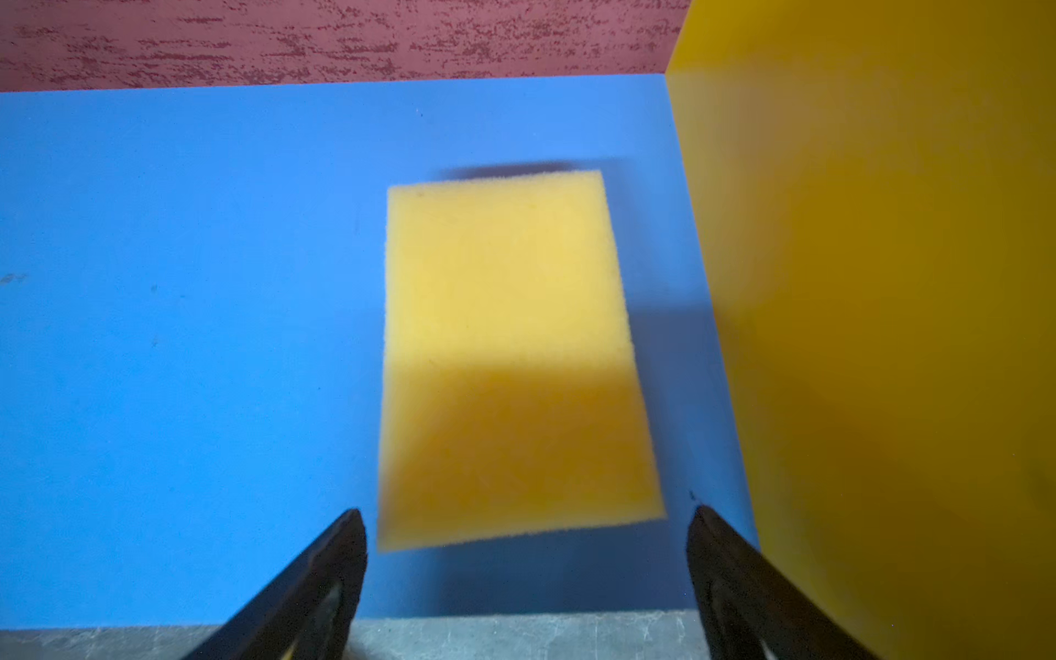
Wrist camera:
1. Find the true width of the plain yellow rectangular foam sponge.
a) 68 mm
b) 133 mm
a
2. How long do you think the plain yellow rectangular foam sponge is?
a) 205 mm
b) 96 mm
b
